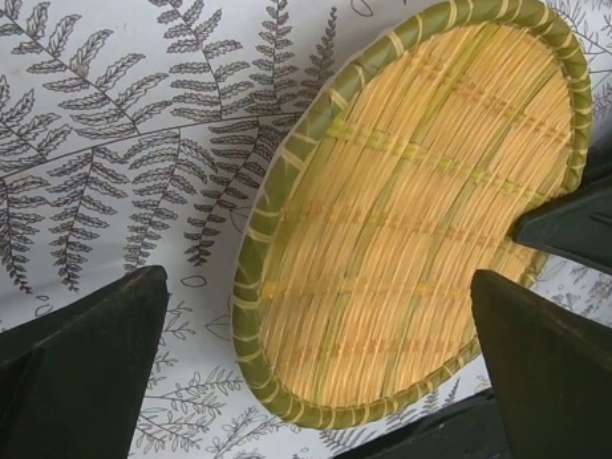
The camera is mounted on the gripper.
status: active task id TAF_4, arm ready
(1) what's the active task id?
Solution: TAF_4
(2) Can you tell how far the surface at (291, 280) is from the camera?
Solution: 173 mm
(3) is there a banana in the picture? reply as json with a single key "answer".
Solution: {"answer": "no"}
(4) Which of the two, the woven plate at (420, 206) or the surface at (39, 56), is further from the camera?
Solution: the woven plate at (420, 206)
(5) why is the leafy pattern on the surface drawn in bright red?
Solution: the leafy pattern isn't bright red, it's drawn in dark lines on a white background.
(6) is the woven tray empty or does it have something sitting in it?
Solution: it's empty
